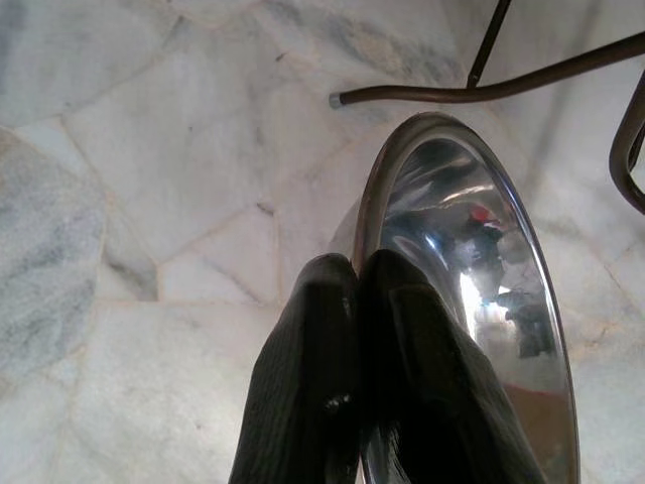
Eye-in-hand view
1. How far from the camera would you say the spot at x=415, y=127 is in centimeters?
approximately 13.9cm
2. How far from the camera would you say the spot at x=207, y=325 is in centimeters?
approximately 61.9cm
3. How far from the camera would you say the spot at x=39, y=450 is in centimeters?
approximately 58.4cm
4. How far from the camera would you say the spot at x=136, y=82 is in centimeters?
approximately 68.4cm
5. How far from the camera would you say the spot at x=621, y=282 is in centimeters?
approximately 65.5cm
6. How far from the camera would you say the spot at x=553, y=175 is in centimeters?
approximately 66.8cm
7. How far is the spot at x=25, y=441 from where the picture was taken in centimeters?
approximately 58.6cm
